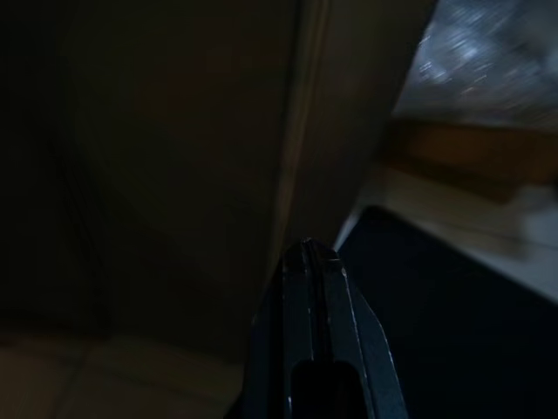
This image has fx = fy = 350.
Question: Give me the depth of the spot at [530, 182]. Use centimetres.
Answer: 89.7 cm.

Question: Given the spot at [266, 163] and the spot at [314, 266], return the one farther from the camera.
Answer: The spot at [266, 163].

Question: Measure the spot at [335, 308] to the spot at [472, 29], straight line. Use centimetres.
Answer: 91.8 cm.

Question: Where along the depth axis is the spot at [88, 161], counting from the camera (centimetres)?
Answer: 31.2 cm.

Question: Farther one, the spot at [472, 29] or the spot at [335, 308]?
Answer: The spot at [472, 29].

